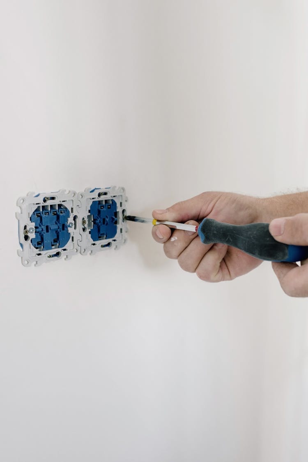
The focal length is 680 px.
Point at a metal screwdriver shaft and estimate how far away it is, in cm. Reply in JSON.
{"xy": [162, 222], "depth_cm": 77.6}
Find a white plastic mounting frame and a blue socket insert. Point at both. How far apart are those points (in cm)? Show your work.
White plastic mounting frame: pixel (70, 223), depth ≈ 74.2 cm
Blue socket insert: pixel (51, 226), depth ≈ 72.4 cm
Gap in the image plane ≈ 1.9 cm
Depth gap = 74.2 - 72.4 = 1.8 cm
Straight-line distance = √(gap in the image plane² + depth gap²) = √(1.9² + 1.8²) = 2.6 cm
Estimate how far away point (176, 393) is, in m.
0.914
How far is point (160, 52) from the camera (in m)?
0.816
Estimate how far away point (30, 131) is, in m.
0.704
